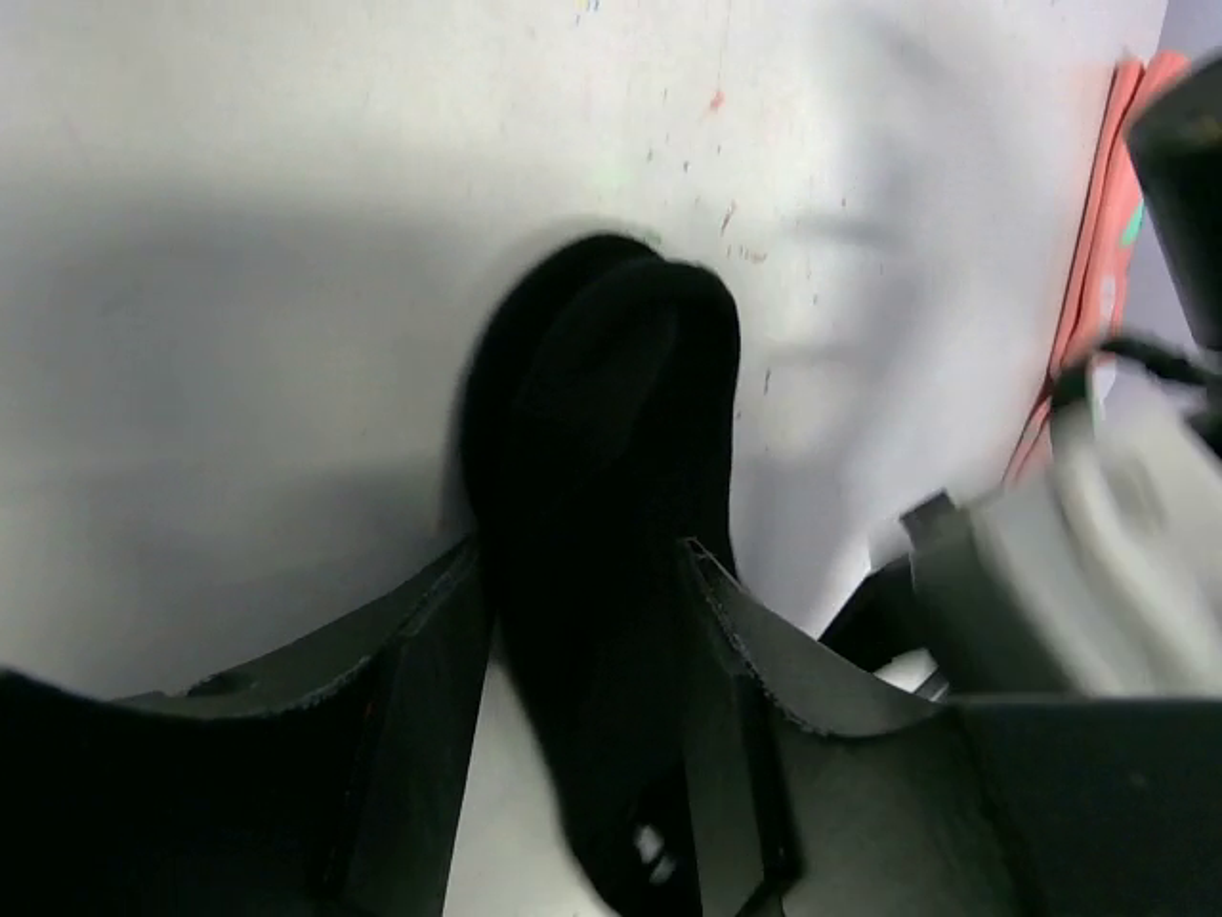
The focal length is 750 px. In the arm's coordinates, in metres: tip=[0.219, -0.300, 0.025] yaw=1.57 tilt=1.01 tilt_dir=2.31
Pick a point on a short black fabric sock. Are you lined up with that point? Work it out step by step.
Short black fabric sock: pixel (604, 371)
Spot straight below the gripper: (556, 544)
Offset right in the picture ≈ 0.011 m
Offset up in the picture ≈ 0.035 m
Picture right, in the arm's axes = (cos(yaw), sin(yaw)) = (cos(1.57), sin(1.57)) = (0.001, 1.000)
Picture up, in the arm's axes = (-sin(yaw), cos(yaw)) = (-1.000, 0.001)
Move = offset right × picture right + offset up × picture up = 0.011 × (0.001, 1.000) + 0.035 × (-1.000, 0.001) = (-0.035, 0.011) m
New position = tip + move = (0.219, -0.300) + (-0.035, 0.011) = (0.184, -0.289) m
Distance to move = √((-0.035)² + 0.011²) = 0.037 m
Lined up (within 0.02 m)? 0.037 ≥ 0.02, so no
